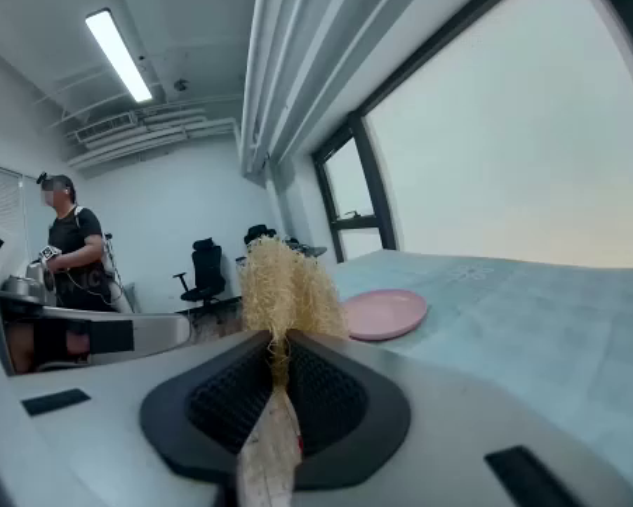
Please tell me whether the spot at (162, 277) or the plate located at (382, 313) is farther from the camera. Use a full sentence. Of the spot at (162, 277) and the plate located at (382, 313), the more distant from the viewpoint is the spot at (162, 277).
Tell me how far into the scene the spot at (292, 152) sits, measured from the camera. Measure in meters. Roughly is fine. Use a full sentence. The range from the camera to the spot at (292, 152) is 2.18m.
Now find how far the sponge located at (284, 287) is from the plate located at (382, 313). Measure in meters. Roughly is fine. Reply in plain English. Straight-line distance, the plate located at (382, 313) to the sponge located at (284, 287): 0.54m.
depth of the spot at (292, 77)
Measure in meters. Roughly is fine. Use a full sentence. The distance from the camera to the spot at (292, 77) is 1.11m.
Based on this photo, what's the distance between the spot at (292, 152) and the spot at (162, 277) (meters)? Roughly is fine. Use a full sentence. As the crow flies, the spot at (292, 152) to the spot at (162, 277) is 2.60m.
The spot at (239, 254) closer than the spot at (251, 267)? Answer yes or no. no
